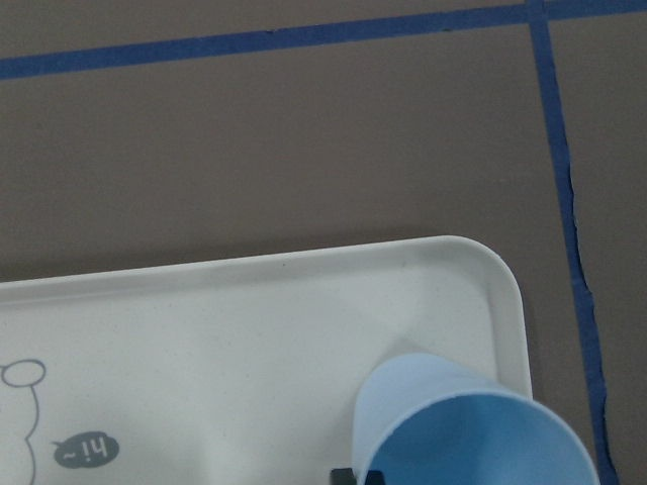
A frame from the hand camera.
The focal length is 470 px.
Question: What's the range from the camera to the cup at (465,429)? Answer in a sentence.
Answer: Relative to the camera, the cup at (465,429) sits at a depth of 22.0 cm.

Question: How far does the point at (552,270) lie from the point of view of this shot? Answer in a sentence.
Answer: The estimated depth of the point at (552,270) from the camera is 23.2 cm.

Question: If I'm looking through this camera, how far away is the point at (169,421)? Answer in a sentence.
Answer: The point at (169,421) lies at roughly 21.6 cm from the camera.

Question: distance the point at (602,125) and the cup at (465,429)
Answer in a sentence.
Answer: Going straight from the point at (602,125) to the cup at (465,429) covers 16.5 cm.

Question: What's the distance to the point at (464,365) from the camera position? Answer in a sentence.
Answer: The camera is separated from the point at (464,365) by 22.6 cm.

Question: Estimate how far from the lens the point at (602,125) is. Answer in a sentence.
Answer: The estimated depth of the point at (602,125) from the camera is 23.6 cm.

